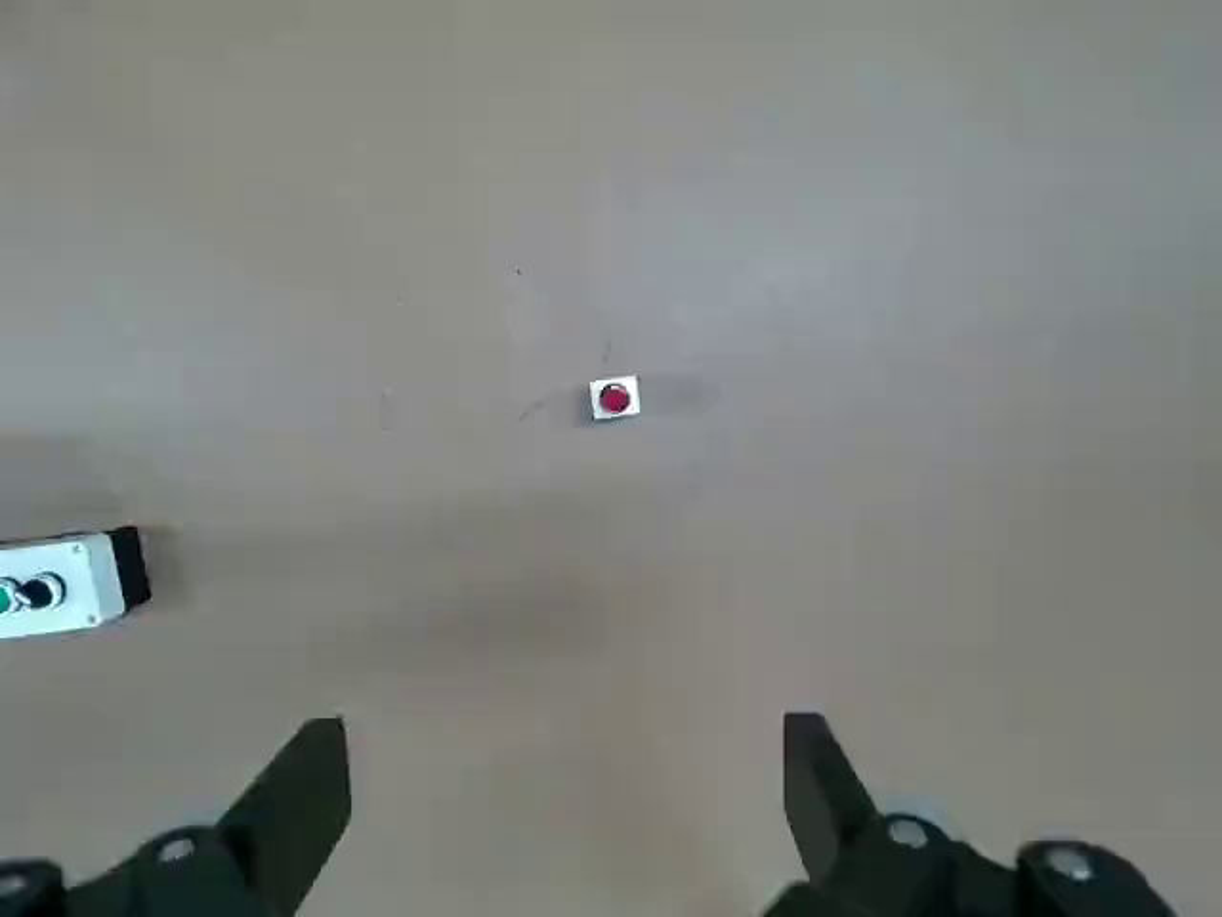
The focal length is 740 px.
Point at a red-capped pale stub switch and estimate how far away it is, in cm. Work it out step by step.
Pixel: (613, 396)
Endpoints: (590, 398), (638, 398)
Size in pixels = 638 - 590 = 48 px
Actual size ≈ 3.7 cm
Distance from the camera = focal length * actual size / size in pixels = 740 * 3.7 / 48 = 57.0 cm
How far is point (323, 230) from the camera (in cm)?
61.8
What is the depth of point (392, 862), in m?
0.681
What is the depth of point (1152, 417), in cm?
62.0
